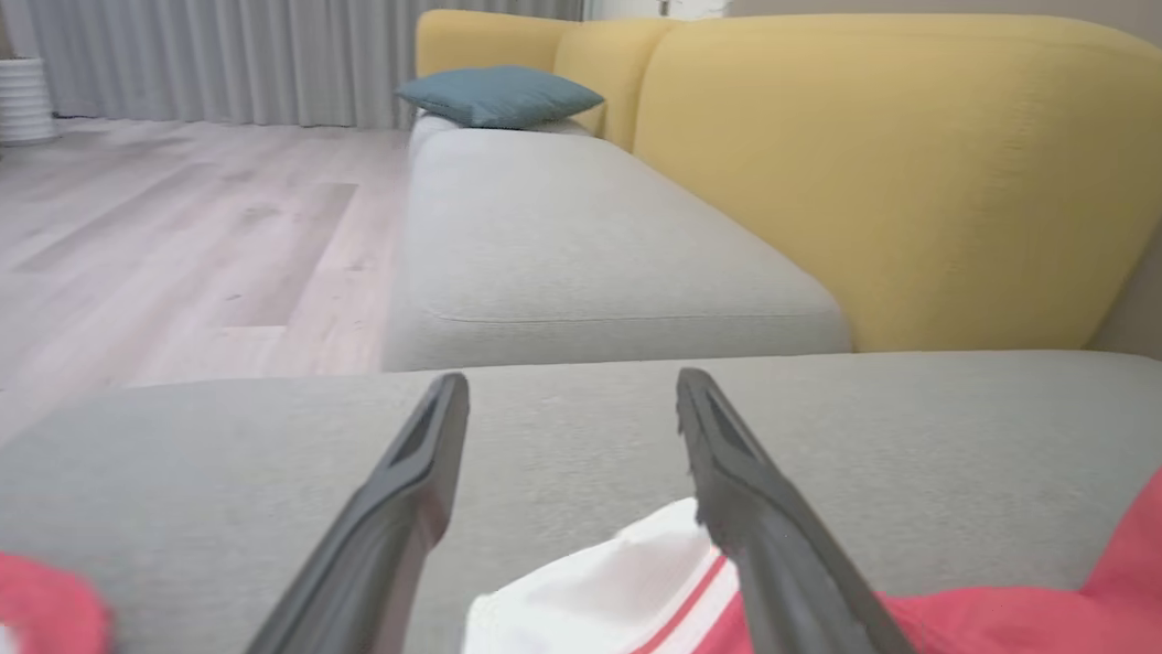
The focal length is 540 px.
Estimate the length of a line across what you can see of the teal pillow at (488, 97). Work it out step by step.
Physical size ≈ 63.2 cm
Edges: (401, 97), (602, 97)
Size in the image = 602 − 401 = 201 px
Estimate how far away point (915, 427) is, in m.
0.365
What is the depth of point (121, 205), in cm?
175.1
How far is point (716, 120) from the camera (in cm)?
108.4
